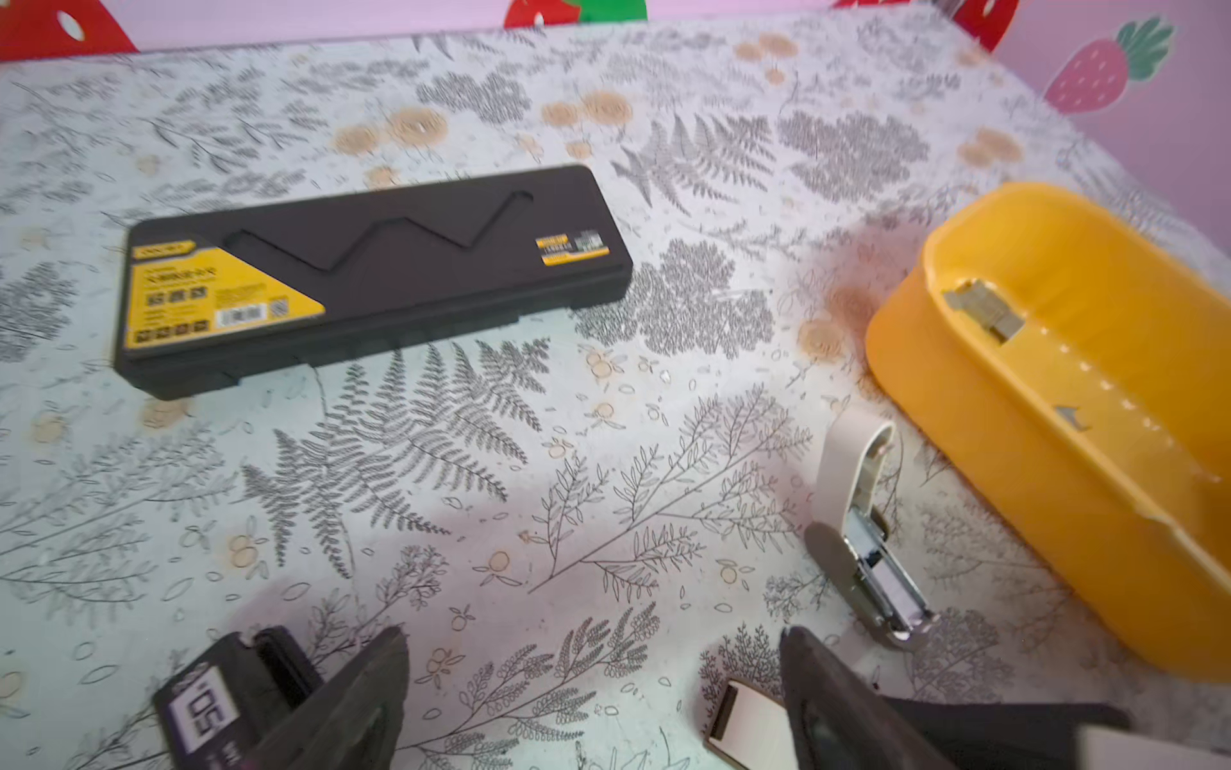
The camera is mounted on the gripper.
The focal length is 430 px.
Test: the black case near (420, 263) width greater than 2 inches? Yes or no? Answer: yes
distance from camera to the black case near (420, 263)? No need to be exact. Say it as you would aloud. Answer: nine inches
